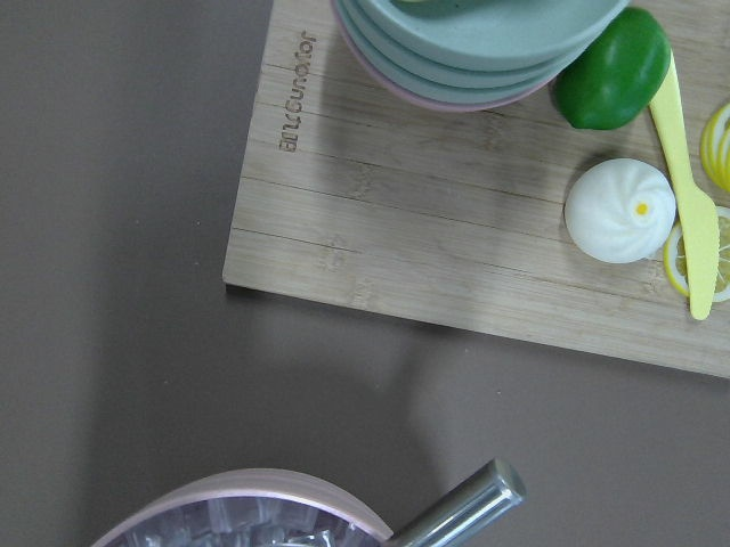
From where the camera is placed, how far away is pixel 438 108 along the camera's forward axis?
0.265 m

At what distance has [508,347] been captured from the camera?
1.100 feet

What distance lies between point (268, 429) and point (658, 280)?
259 mm

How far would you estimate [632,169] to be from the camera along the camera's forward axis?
0.293 meters

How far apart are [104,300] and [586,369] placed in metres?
0.308

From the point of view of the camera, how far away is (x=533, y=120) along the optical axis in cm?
31.5

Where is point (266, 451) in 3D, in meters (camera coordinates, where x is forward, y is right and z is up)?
(0.336, -0.064, -0.115)

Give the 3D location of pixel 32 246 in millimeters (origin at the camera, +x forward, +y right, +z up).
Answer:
(326, -207, 16)

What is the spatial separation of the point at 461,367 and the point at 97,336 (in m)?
0.230

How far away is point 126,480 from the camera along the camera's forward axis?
1.098ft

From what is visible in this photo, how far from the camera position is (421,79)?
0.768 feet

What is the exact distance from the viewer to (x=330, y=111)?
1.020 ft

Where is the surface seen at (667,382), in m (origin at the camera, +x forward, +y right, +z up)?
(0.339, 0.194, -0.071)

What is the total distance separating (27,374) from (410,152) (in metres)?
0.275

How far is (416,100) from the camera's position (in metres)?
0.262

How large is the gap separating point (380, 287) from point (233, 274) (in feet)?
0.290

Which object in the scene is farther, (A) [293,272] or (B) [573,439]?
(B) [573,439]

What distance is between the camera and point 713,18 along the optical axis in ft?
1.054

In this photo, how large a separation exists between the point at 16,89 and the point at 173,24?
10.4 centimetres
